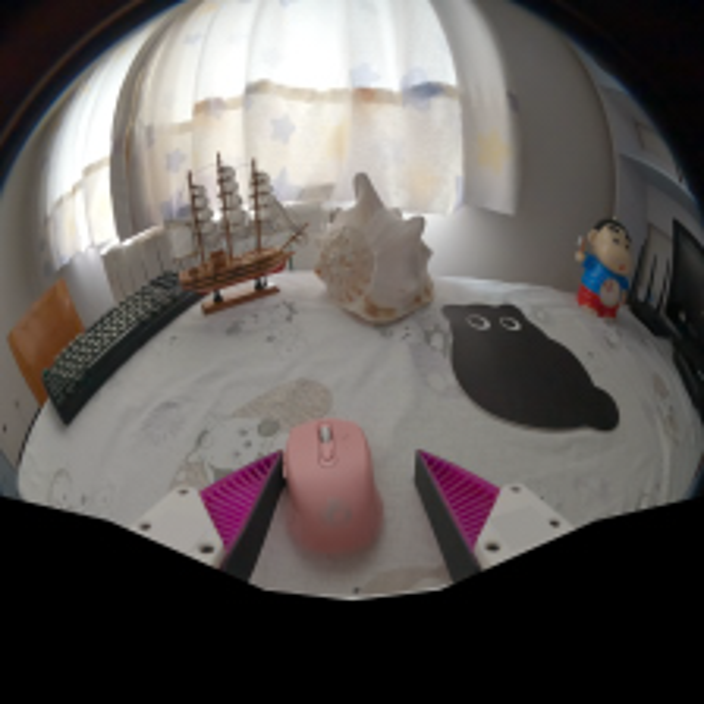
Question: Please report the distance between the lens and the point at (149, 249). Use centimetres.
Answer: 60.9cm.

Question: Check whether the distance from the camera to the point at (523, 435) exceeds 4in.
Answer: Yes.

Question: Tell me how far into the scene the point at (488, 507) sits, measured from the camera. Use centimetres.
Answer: 8.6cm.

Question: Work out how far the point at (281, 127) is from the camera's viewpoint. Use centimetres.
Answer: 46.3cm.

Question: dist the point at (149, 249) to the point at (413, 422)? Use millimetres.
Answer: 845mm.

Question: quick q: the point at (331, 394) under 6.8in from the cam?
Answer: No.

